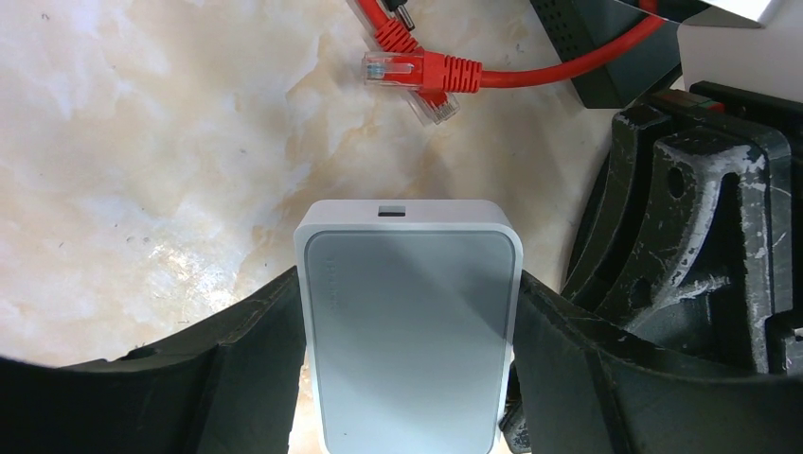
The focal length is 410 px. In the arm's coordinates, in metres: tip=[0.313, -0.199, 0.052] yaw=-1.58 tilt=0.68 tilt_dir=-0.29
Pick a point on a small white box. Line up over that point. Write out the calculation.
Small white box: at (411, 262)
Going straight down, the gripper lands at: (408, 280)
Error right in the picture ~ -0.004 m
Error up in the picture ~ 0.013 m
Picture right, in the arm's axes = (cos(yaw), sin(yaw)) = (cos(-1.58), sin(-1.58)) = (-0.009, -1.000)
Picture up, in the arm's axes = (-sin(yaw), cos(yaw)) = (1.000, -0.009)
Move = error right * picture right + error up * picture up = -0.004 * (-0.009, -1.000) + 0.013 * (1.000, -0.009) = (0.013, 0.004) m
Target = tip + move = (0.313, -0.199) + (0.013, 0.004) = (0.326, -0.195) m
Distance to move = sqrt(0.013**2 + 0.004**2) = 0.014 m
Already lined up (within 0.02 m)? 0.014 < 0.02, so yes
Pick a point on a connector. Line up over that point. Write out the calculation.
Connector: at (427, 71)
Going straight down, the gripper lands at: (408, 280)
Error right in the picture ~ 0.009 m
Error up in the picture ~ 0.073 m
Picture right, in the arm's axes = (cos(yaw), sin(yaw)) = (cos(-1.58), sin(-1.58)) = (-0.009, -1.000)
Picture up, in the arm's axes = (-sin(yaw), cos(yaw)) = (1.000, -0.009)
Move = error right * picture right + error up * picture up = 0.009 * (-0.009, -1.000) + 0.073 * (1.000, -0.009) = (0.073, -0.010) m
Target = tip + move = (0.313, -0.199) + (0.073, -0.010) = (0.386, -0.209) m
Distance to move = sqrt(0.073**2 + (-0.010)**2) = 0.074 m
Already lined up (within 0.02 m)? 0.074 >= 0.02, so no
